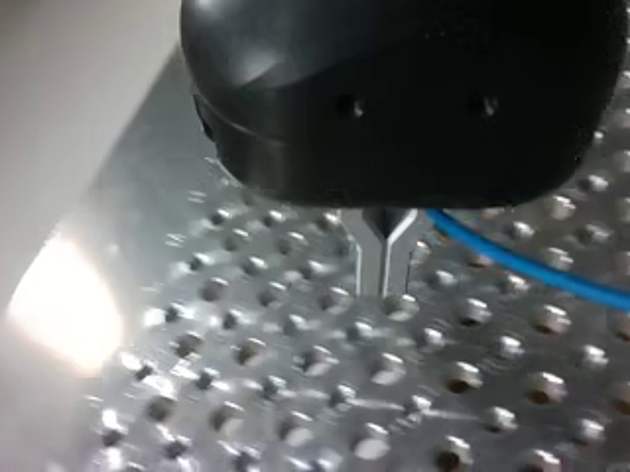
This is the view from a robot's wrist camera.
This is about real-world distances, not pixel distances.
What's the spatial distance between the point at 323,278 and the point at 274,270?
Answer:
17 millimetres.
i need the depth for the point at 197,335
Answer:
184 millimetres.
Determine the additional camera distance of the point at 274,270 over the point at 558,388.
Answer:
45 millimetres.
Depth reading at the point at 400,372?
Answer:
160 millimetres.
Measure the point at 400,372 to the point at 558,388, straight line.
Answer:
40 millimetres.
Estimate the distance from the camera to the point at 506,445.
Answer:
142 millimetres.
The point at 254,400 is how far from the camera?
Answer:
165 millimetres.
